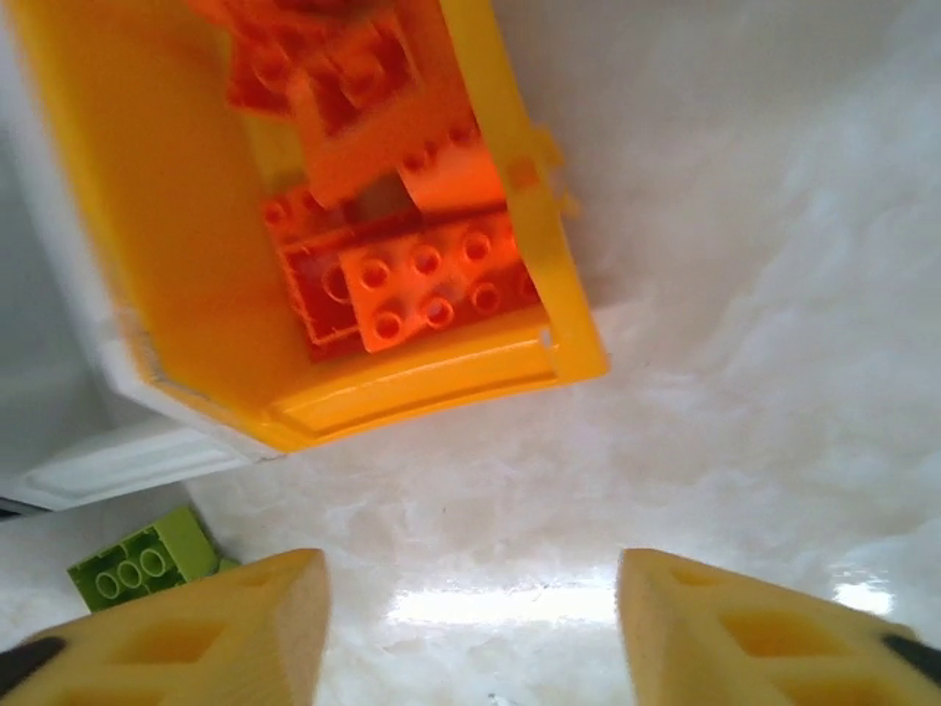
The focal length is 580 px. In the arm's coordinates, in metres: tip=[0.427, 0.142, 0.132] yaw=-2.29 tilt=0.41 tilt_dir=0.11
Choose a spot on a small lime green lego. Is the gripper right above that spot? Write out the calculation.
Small lime green lego: pixel (171, 552)
Going straight down, the gripper lands at: (575, 401)
Offset right in the image ~ -0.165 m
Offset up in the image ~ -0.073 m
Image right, in the arm's axes = (cos(yaw), sin(yaw)) = (cos(-2.29), sin(-2.29)) = (-0.659, -0.752)
Image up, in the arm's axes = (-sin(yaw), cos(yaw)) = (0.752, -0.659)
Move = offset right * image right + offset up * image up = -0.165 * (-0.659, -0.752) + (-0.073) * (0.752, -0.659) = (0.054, 0.172) m
Goal = tip + move = (0.427, 0.142) + (0.054, 0.172) = (0.481, 0.314) m
Length of the move = sqrt(0.054**2 + 0.172**2) = 0.180 m
Lined up (within 0.02 m)? 0.180 >= 0.02, so no
